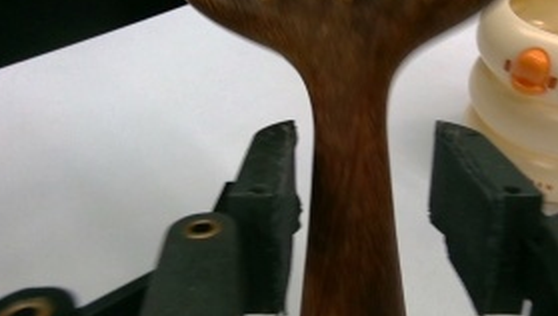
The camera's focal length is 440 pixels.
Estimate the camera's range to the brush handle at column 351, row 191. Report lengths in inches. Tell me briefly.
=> Looks like 3 inches.
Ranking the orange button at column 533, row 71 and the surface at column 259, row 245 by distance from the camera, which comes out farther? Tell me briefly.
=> I think the orange button at column 533, row 71.
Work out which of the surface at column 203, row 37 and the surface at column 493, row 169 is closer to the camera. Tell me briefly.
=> That's the surface at column 493, row 169.
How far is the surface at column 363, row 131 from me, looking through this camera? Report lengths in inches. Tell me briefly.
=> That's 3 inches.
